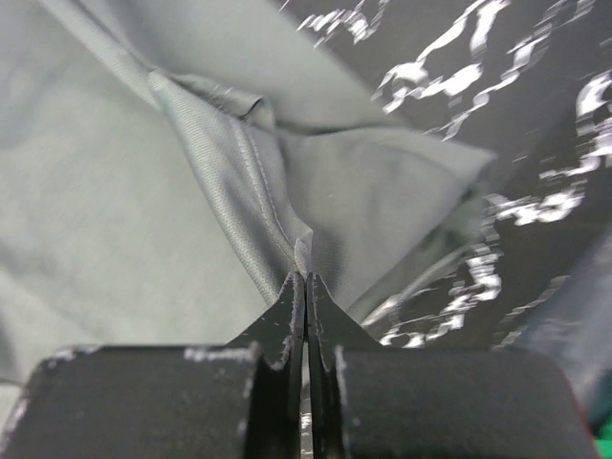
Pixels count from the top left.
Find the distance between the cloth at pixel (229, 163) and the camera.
20.3 centimeters

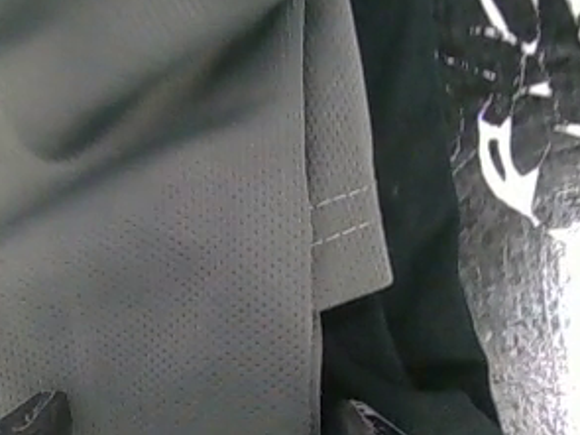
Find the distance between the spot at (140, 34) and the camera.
14.0 centimeters

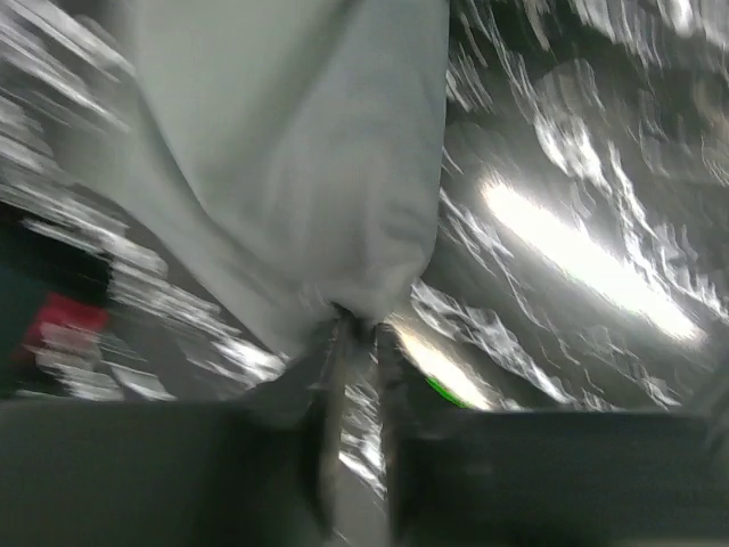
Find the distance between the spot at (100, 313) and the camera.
43.2 centimeters

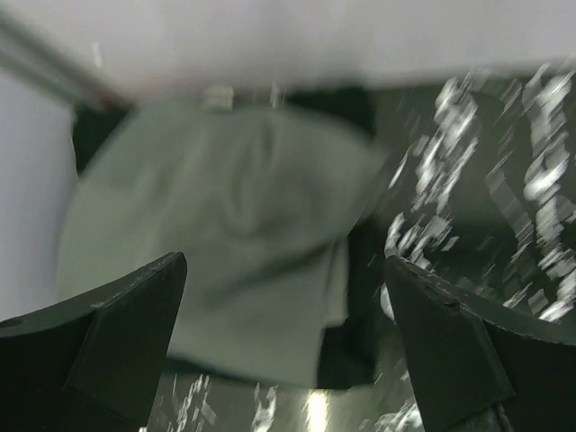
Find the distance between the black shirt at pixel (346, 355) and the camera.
22.7 centimeters

